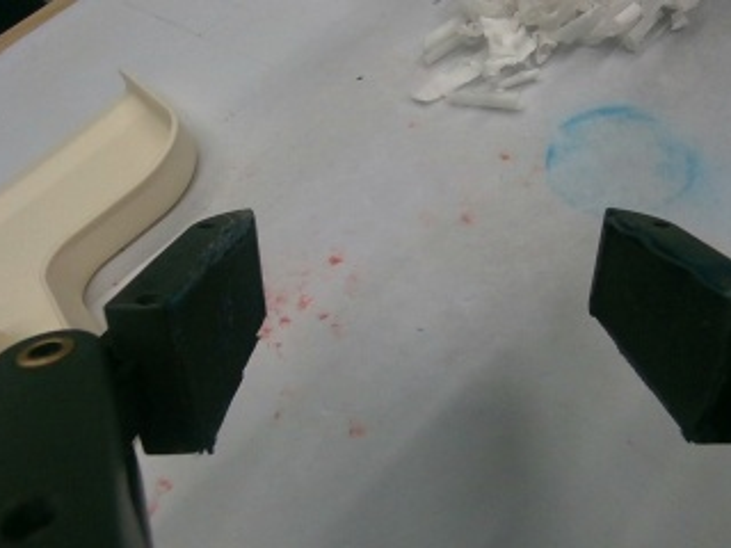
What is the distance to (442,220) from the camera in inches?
6.47

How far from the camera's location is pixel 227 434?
0.477 ft

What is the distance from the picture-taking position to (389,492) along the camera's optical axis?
0.404ft

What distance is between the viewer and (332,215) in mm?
180

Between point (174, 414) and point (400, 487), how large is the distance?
0.065 meters

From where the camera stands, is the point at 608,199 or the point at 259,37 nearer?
the point at 608,199

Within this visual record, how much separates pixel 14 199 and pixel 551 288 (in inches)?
9.58

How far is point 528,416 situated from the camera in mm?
123

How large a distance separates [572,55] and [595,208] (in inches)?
3.04

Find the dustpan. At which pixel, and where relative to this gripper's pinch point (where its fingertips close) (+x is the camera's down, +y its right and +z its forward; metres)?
(55,245), offset (-0.005, -0.121, 0.075)

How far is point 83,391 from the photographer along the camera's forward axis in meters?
0.068

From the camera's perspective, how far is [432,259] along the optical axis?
15.7 centimetres

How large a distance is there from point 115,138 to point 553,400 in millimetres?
230

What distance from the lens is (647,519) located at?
103 millimetres

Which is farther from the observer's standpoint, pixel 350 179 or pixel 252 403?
pixel 350 179

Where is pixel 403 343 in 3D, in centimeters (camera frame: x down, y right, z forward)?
(2.0, 1.1, 14.4)

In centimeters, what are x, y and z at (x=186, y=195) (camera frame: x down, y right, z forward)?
(-3.2, -7.3, 21.0)

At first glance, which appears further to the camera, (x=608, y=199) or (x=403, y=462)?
(x=608, y=199)
